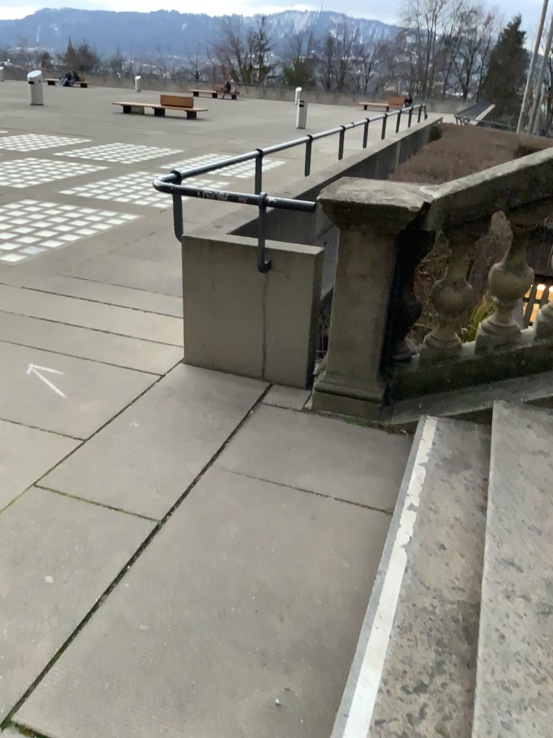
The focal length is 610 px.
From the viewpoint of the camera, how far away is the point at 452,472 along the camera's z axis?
8.55ft

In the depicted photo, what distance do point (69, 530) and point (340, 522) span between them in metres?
1.05

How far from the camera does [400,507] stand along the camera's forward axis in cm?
240

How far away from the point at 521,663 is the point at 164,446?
1.78m

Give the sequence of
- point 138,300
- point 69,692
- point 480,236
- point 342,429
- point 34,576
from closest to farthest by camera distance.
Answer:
point 69,692 < point 34,576 < point 480,236 < point 342,429 < point 138,300

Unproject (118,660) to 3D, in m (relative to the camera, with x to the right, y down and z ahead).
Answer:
(-0.47, 0.90, 1.85)

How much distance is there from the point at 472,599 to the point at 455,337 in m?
1.55

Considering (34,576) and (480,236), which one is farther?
(480,236)

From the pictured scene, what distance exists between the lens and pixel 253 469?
2779mm

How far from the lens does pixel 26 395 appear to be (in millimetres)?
3223

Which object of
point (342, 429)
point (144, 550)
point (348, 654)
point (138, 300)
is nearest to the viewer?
point (348, 654)

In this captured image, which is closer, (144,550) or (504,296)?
(144,550)

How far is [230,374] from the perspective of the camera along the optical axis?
358cm

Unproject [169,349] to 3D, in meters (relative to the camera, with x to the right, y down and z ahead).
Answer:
(-0.66, -0.08, 3.84)

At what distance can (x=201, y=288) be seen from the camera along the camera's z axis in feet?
11.4

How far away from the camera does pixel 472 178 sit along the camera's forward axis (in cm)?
276

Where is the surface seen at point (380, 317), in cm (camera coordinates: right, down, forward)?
(51, -21, 302)

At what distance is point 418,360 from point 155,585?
1.81 m

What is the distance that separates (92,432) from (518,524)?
1.92 meters

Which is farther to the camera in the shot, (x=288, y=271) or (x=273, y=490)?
(x=288, y=271)

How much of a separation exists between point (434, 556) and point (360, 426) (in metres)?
1.09

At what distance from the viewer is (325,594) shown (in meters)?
2.12

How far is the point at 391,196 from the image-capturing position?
2.75 meters
